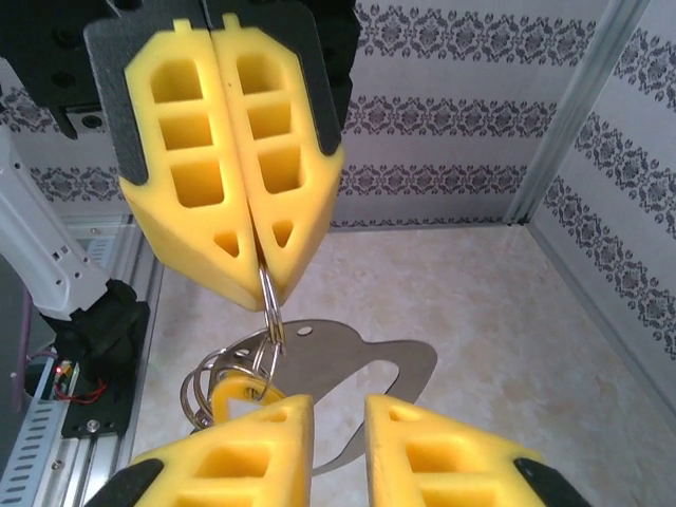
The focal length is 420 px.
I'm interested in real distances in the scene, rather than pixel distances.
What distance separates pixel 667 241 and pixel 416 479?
0.73 m

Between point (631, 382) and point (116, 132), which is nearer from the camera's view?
point (116, 132)

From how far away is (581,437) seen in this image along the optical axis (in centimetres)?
54.6

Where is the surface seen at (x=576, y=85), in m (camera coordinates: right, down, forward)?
(0.417, -0.303, 0.720)

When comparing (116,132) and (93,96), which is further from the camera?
(93,96)

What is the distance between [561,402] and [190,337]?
0.54 m

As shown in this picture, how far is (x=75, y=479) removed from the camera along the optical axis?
45.4 centimetres

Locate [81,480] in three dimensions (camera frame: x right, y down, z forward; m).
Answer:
(-0.284, 0.246, 0.455)

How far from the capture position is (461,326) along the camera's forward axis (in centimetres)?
66.0

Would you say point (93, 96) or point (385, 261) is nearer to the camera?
point (93, 96)

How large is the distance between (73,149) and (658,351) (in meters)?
0.97

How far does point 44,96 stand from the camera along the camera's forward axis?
0.397 ft

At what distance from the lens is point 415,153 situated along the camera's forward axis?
30.72 inches

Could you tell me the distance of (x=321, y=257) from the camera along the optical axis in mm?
742

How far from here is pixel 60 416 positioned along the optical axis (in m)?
0.50

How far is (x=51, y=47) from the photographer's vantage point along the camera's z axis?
0.11 m

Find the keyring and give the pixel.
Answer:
[271,318]

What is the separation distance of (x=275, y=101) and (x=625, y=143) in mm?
764
